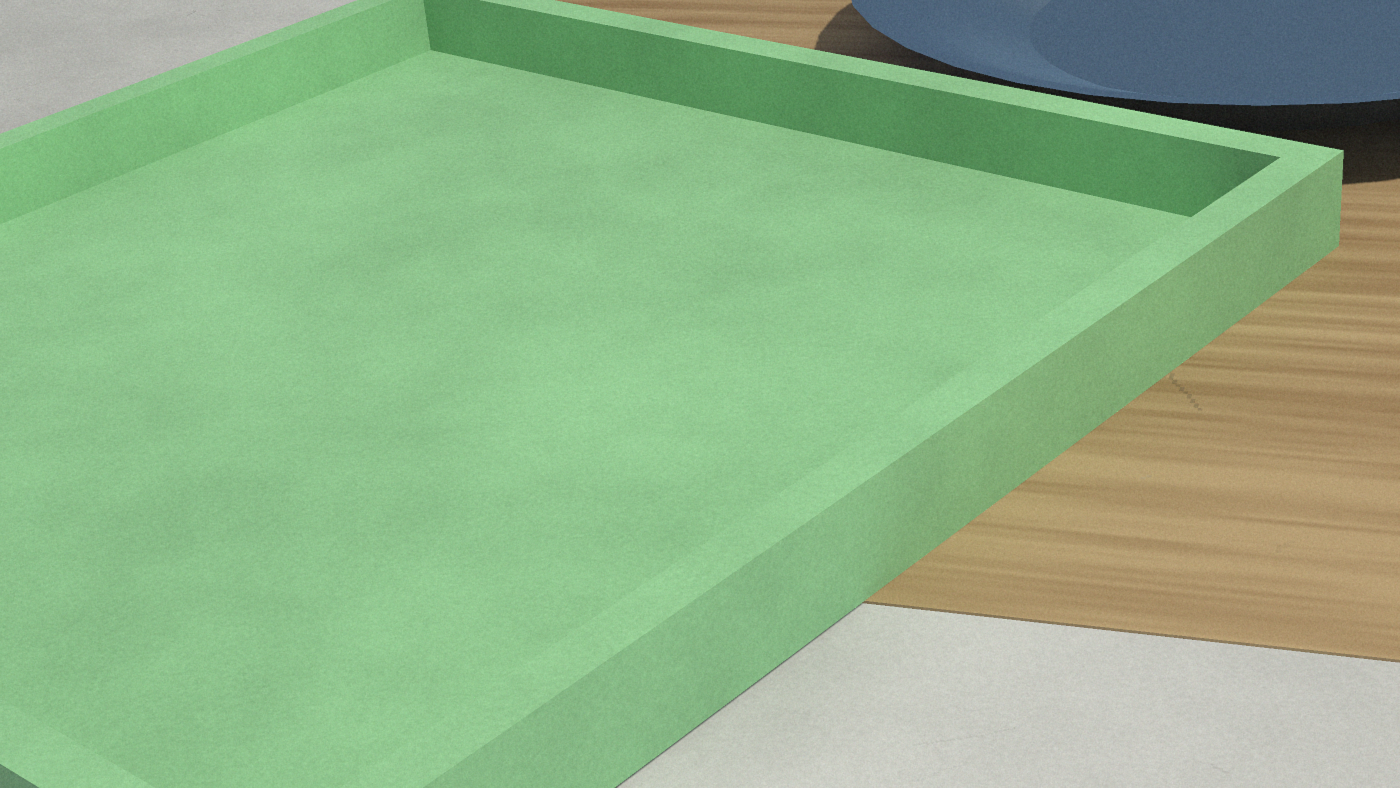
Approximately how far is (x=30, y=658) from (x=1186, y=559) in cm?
15.5

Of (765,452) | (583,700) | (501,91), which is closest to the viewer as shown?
(583,700)

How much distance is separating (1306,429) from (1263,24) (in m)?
0.174

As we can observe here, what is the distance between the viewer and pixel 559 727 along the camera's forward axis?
259 millimetres

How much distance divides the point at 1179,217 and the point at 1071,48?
0.092 meters

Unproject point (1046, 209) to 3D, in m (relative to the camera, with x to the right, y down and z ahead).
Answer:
(0.062, -0.033, 0.406)

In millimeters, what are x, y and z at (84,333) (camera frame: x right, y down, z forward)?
(-107, -11, 393)

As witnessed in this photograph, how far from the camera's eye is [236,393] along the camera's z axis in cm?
36.7

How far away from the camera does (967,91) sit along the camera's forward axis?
16.59 inches

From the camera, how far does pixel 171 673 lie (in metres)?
0.294

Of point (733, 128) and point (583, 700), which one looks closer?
point (583, 700)

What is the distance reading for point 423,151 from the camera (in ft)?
1.507

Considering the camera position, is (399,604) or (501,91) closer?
(399,604)

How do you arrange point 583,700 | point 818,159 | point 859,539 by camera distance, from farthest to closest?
point 818,159
point 859,539
point 583,700

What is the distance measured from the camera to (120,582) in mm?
316

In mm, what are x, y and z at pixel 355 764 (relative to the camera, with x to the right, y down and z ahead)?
(-42, 45, 273)

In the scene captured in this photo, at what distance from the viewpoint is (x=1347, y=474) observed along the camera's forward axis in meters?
0.320

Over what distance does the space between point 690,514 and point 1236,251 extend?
0.103 meters

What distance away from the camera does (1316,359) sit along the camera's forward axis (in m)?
0.352

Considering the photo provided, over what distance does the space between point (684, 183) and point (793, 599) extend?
0.159 m

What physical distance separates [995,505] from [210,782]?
0.116 meters

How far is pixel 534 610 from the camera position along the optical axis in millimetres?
301

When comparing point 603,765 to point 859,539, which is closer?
point 603,765
